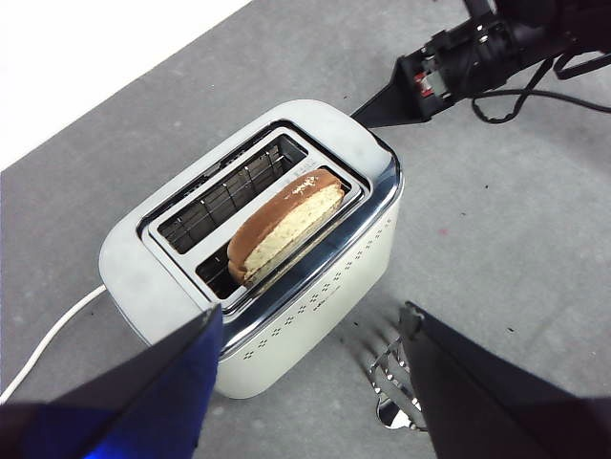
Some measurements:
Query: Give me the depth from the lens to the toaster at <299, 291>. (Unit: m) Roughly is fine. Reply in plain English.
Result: Relative to the camera, the toaster at <299, 291> sits at a depth of 0.32 m.
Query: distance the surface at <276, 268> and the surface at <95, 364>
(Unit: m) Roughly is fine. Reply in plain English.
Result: Straight-line distance, the surface at <276, 268> to the surface at <95, 364>: 0.30 m.
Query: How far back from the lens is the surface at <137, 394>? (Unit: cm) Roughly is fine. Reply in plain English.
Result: Relative to the camera, the surface at <137, 394> sits at a depth of 8 cm.
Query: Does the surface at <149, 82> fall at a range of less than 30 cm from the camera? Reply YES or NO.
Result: NO
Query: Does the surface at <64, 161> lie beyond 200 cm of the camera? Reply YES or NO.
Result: NO
